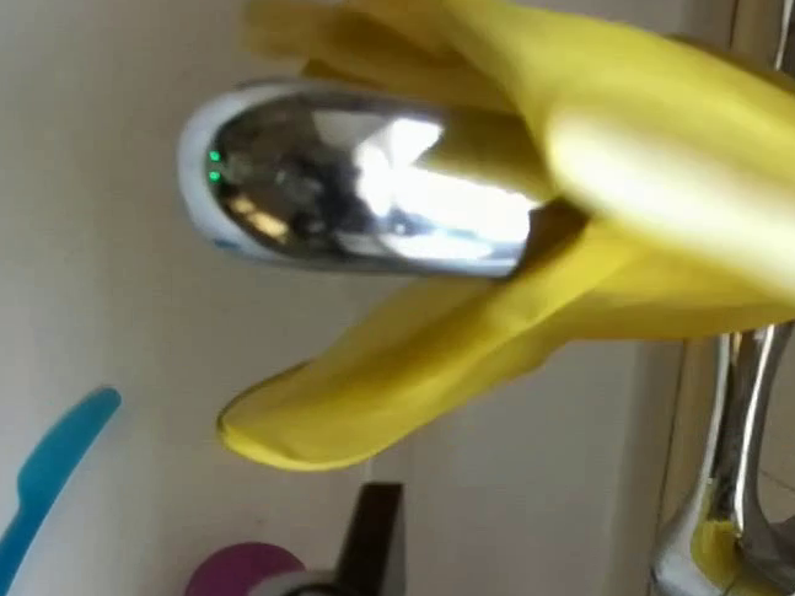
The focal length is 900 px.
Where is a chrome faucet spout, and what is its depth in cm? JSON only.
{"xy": [370, 183], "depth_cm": 13.6}
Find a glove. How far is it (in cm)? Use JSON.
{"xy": [725, 205], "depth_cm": 13.2}
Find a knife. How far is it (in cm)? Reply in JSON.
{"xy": [35, 500], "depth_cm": 49.5}
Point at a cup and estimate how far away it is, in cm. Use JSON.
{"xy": [230, 580], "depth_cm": 51.1}
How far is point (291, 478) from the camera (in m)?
0.538
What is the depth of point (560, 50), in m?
0.132
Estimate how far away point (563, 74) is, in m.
0.130
